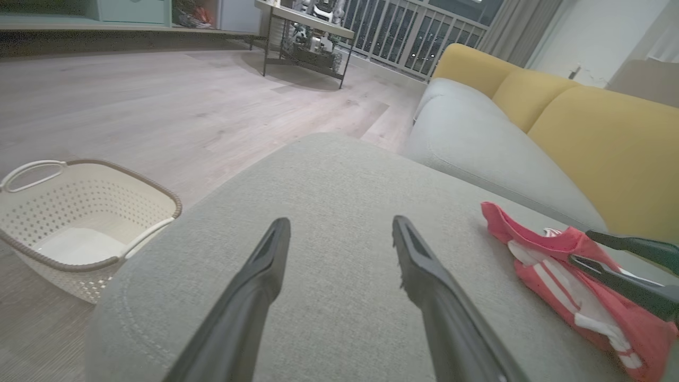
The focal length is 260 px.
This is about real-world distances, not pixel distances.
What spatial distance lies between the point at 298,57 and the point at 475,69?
5.326ft

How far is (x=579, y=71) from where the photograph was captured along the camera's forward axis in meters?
1.734

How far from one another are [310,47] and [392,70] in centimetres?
126.0

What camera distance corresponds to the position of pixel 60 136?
79.9cm

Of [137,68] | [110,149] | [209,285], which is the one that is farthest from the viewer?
[137,68]

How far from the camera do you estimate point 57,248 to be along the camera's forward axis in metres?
0.546

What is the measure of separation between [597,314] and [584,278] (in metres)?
0.035

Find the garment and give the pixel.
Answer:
[552,255]

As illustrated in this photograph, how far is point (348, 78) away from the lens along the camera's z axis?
2.659m

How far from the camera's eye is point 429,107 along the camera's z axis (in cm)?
129.3

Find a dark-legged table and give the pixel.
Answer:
(305, 32)

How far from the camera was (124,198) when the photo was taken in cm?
63.5

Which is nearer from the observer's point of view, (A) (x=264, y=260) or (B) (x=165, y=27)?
(A) (x=264, y=260)

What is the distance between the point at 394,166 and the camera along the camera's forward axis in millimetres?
465

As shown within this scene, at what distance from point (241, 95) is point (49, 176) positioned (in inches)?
43.16

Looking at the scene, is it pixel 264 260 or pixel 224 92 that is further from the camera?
pixel 224 92

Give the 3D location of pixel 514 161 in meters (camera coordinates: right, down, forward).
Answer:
(0.540, -0.070, 0.783)

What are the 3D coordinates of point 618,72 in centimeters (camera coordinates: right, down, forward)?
(157.7, -63.0, 135.5)

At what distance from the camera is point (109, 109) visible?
3.288ft
